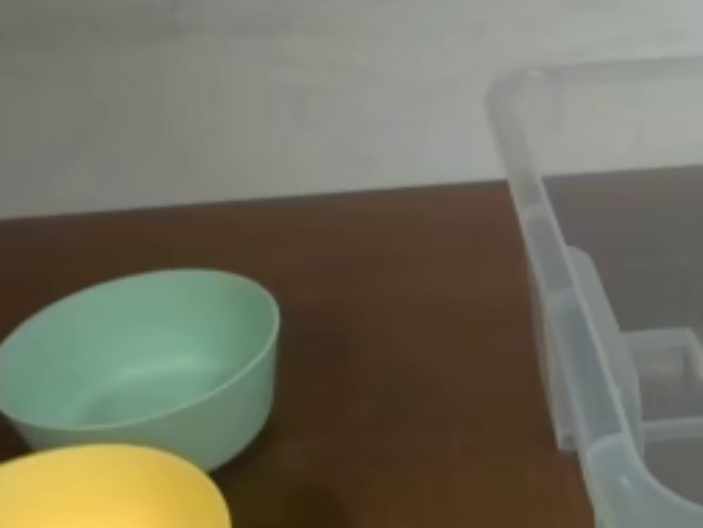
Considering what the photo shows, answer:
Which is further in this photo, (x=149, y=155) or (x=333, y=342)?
(x=149, y=155)

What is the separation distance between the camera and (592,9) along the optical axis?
56.4cm

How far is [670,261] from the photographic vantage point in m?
0.40

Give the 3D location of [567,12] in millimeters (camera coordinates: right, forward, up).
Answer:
(138, 566, 159)

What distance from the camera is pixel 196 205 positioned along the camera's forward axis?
64.5cm

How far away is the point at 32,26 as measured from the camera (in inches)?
23.70

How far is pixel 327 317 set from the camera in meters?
0.48

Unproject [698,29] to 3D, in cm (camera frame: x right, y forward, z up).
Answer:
(22.4, 56.4, 15.2)

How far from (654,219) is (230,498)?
0.22 meters

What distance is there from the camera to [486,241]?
0.54 metres

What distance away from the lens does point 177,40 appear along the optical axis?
59.6 centimetres

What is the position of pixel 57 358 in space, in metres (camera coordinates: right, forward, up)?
(-0.126, 0.417, -0.042)

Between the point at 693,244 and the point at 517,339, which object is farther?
the point at 517,339

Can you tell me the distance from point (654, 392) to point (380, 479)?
12.6 cm

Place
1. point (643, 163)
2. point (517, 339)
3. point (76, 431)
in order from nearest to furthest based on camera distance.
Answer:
point (76, 431) → point (643, 163) → point (517, 339)

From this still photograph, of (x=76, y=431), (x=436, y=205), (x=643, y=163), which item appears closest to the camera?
(x=76, y=431)

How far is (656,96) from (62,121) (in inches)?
16.02

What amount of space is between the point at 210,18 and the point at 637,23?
269mm

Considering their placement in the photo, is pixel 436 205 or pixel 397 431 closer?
pixel 397 431

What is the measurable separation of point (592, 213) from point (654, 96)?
0.06 metres

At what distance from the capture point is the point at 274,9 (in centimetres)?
58.2

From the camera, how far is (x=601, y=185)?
1.275 feet

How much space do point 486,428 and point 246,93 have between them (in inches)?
12.32
